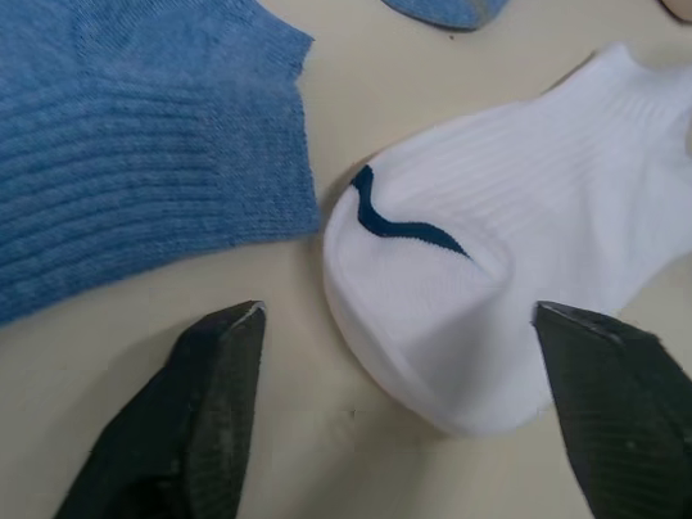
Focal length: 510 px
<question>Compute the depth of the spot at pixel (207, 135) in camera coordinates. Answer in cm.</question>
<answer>Measured from the camera, the spot at pixel (207, 135) is 10.1 centimetres away.</answer>
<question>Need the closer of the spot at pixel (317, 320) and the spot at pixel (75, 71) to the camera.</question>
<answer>Of the spot at pixel (317, 320) and the spot at pixel (75, 71), the shallower in depth is the spot at pixel (75, 71).</answer>
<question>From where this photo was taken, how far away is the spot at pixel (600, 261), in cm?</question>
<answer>From where the picture was taken, the spot at pixel (600, 261) is about 15.7 centimetres away.</answer>
